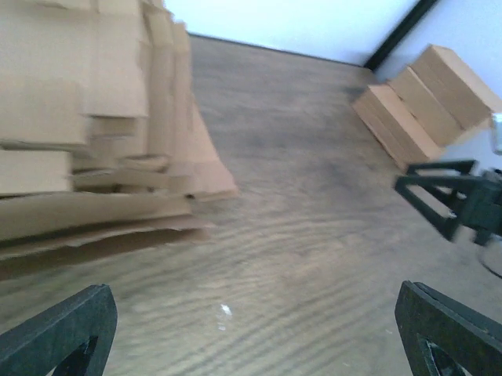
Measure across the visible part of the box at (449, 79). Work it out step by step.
Real size ≈ 16.5 cm
Opposite edges: (423, 52), (485, 117)
Apparent size = √((485 - 423)² + (117 - 52)²) = 90 px
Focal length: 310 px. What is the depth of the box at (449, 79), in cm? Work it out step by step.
Depth = focal length · real size / apparent size = 310 · 16.5 / 90 = 56.8 cm
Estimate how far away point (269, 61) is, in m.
0.598
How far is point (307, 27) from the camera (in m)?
0.659
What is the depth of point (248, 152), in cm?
43.2
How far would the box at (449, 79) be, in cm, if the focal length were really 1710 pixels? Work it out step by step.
Depth = focal length · real size / apparent size = 1710 · 16.5 / 90 = 313.5 cm
